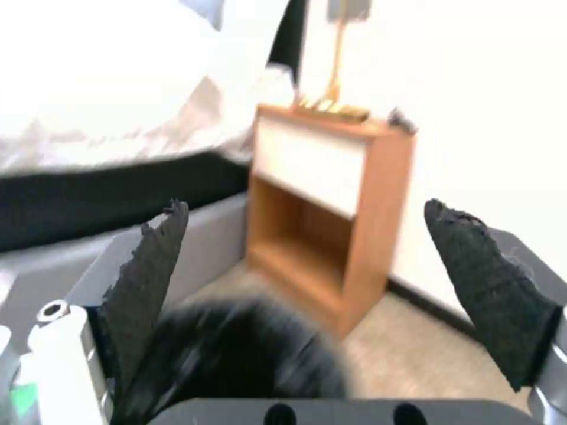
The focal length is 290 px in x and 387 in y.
(1) is the surface at (253, 91) closer than 0.43 m to the camera
Solution: No.
(2) In this picture, how far from the camera is the surface at (516, 365)?
Solution: 0.081 m.
(3) camera to the surface at (430, 78) distance pls
Solution: 0.864 m.
(4) How far into the scene is the surface at (499, 347), counting from the camera?
Solution: 0.086 m.
(5) What depth does the camera see the surface at (137, 59) at?
Solution: 0.635 m.
